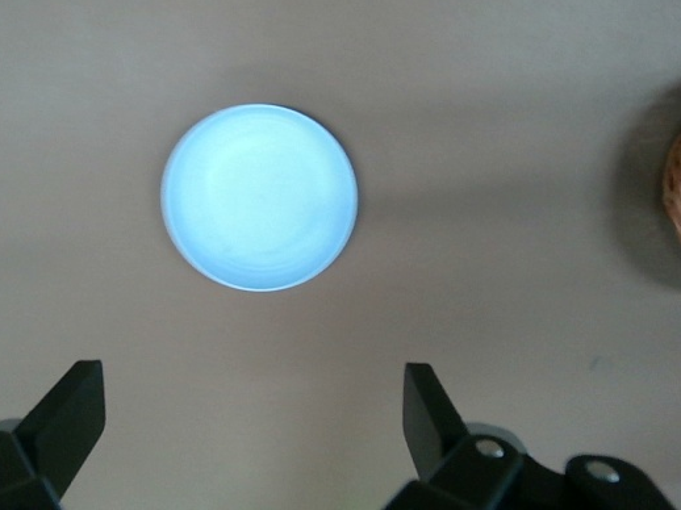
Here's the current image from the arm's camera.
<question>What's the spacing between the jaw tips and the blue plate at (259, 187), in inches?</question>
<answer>15.2 inches</answer>
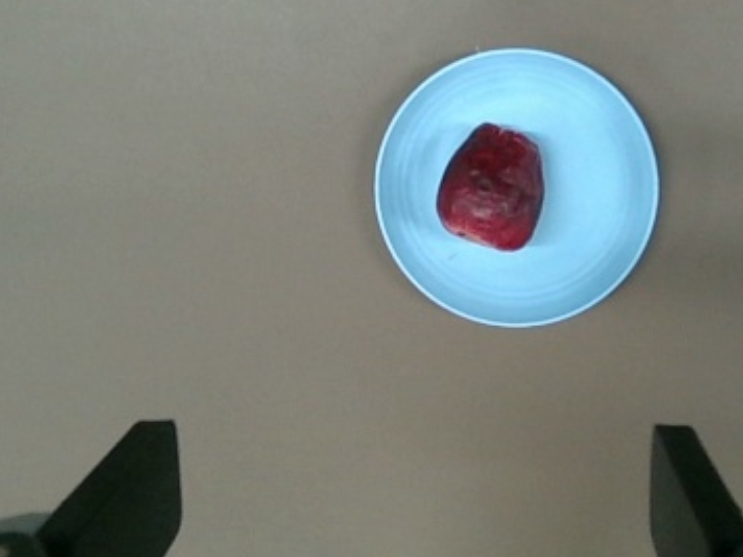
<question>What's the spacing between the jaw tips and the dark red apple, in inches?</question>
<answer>13.7 inches</answer>
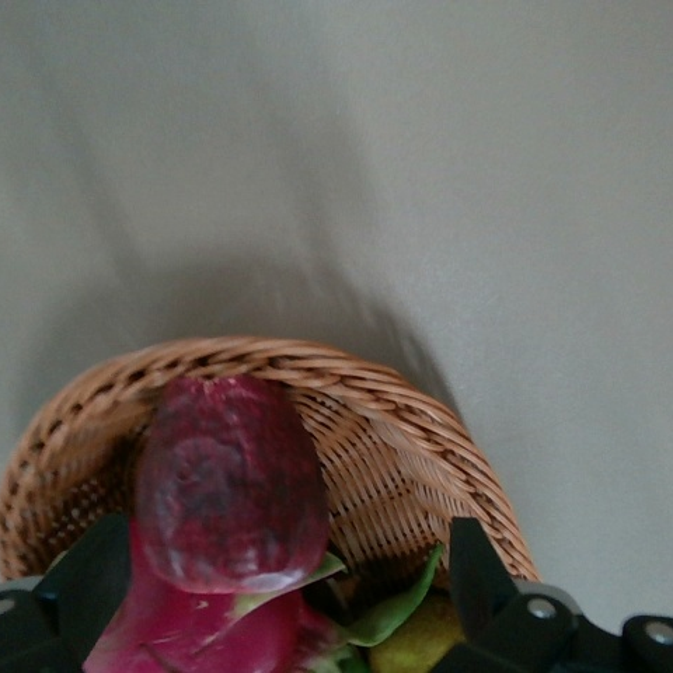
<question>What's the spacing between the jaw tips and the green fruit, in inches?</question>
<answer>6.0 inches</answer>
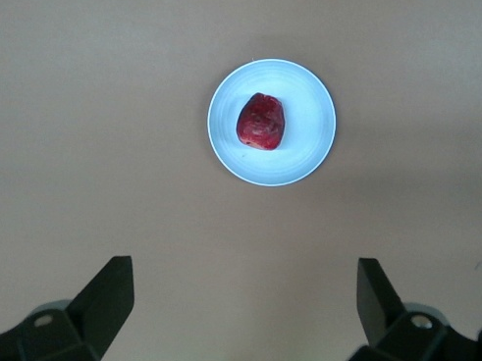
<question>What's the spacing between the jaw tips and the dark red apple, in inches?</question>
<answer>14.7 inches</answer>
